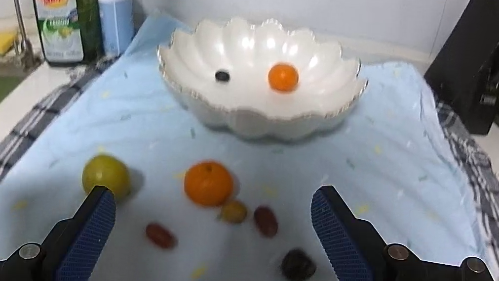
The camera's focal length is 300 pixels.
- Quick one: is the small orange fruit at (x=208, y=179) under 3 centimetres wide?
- nope
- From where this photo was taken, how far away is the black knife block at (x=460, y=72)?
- 39.1 centimetres
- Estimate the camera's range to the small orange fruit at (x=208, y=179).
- 27.0 centimetres
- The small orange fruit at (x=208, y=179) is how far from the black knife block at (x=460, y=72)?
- 45.8 centimetres
